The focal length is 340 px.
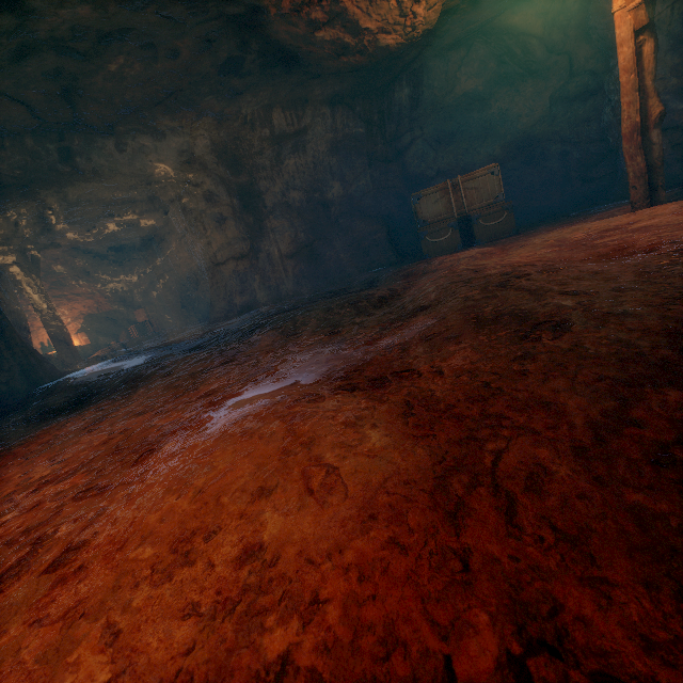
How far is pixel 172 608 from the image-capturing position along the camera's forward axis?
93cm

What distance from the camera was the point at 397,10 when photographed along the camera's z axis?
20.2 feet

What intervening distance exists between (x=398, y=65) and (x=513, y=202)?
5.29m

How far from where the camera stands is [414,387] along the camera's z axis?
1.76m

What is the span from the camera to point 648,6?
186 inches

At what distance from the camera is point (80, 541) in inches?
53.2

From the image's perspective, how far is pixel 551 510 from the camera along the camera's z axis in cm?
91

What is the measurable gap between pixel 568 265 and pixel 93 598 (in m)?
3.87

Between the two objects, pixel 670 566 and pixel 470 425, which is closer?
pixel 670 566

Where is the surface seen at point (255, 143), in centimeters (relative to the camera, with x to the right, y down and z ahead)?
(-244, -563, 971)

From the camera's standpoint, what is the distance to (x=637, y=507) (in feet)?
2.80

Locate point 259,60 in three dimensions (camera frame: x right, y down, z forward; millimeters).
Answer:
(-1733, -5970, 7250)

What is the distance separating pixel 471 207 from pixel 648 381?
26.7 feet

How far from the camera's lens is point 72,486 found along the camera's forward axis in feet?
6.30

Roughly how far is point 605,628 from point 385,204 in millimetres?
13091

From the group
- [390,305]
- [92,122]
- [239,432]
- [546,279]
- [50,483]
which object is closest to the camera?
[239,432]

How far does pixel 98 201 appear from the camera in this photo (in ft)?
34.1

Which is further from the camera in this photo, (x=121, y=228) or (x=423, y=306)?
(x=121, y=228)

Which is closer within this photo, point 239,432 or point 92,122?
point 239,432

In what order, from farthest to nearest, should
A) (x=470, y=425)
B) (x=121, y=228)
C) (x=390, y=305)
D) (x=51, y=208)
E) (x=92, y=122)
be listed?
(x=121, y=228) → (x=51, y=208) → (x=92, y=122) → (x=390, y=305) → (x=470, y=425)

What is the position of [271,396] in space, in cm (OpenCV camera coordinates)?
(-42, 33, 206)

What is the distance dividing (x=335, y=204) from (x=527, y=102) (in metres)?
6.41

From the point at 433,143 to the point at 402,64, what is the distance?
2.66 m
